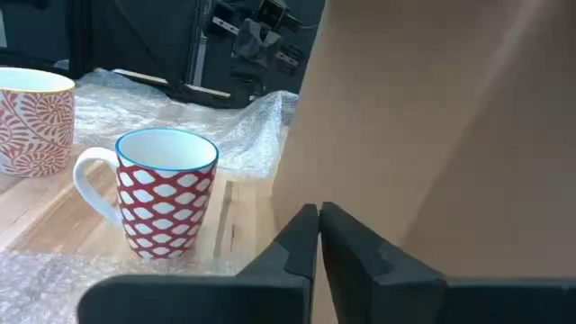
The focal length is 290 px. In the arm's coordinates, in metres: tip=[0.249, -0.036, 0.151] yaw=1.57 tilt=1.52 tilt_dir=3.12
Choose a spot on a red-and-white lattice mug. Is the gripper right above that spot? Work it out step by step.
Red-and-white lattice mug: pixel (166, 194)
Where the gripper would land: below the image
Error right in the image ≈ -0.090 m
Error up in the image ≈ 0.107 m
Image right, in the arm's axes = (cos(yaw), sin(yaw)) = (cos(1.57), sin(1.57)) = (0.001, 1.000)
Image up, in the arm's axes = (-sin(yaw), cos(yaw)) = (-1.000, 0.001)
Move = error right × image right + error up × image up = -0.090 × (0.001, 1.000) + 0.107 × (-1.000, 0.001) = (-0.107, -0.090) m
Goal = tip + move = (0.249, -0.036) + (-0.107, -0.090) = (0.142, -0.126) m
Length of the move = √((-0.107)² + (-0.090)²) = 0.140 m
Lined up (within 0.02 m)? 0.140 ≥ 0.02, so no
